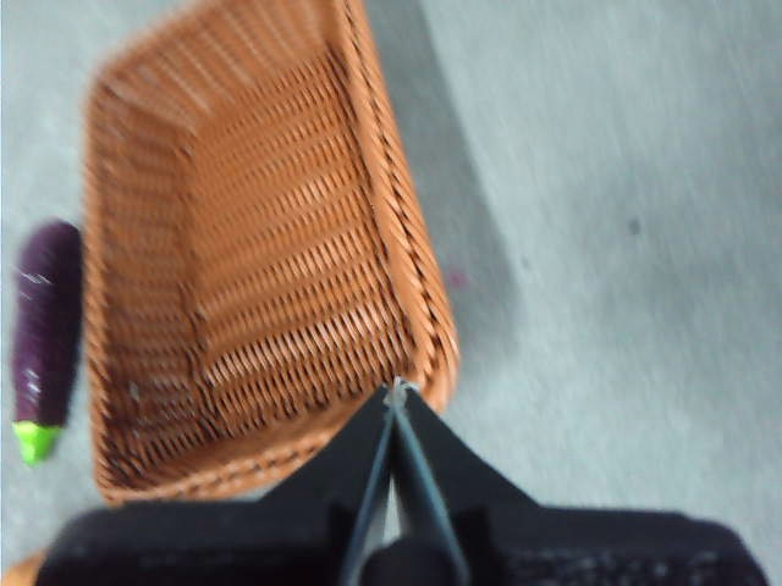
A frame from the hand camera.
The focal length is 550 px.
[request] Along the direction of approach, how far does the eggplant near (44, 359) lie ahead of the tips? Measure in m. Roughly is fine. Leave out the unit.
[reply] 0.20
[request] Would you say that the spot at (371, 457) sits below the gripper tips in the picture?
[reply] yes
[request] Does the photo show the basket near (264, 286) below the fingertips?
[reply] no
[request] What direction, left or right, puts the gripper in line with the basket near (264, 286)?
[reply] left
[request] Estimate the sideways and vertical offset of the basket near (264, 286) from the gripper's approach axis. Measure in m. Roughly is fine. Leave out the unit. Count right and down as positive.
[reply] (-0.08, 0.04)
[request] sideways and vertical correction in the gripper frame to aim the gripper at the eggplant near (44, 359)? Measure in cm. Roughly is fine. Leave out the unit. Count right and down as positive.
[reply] (-23, 10)
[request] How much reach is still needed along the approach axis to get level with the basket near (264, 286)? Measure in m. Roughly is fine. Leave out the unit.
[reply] 0.18
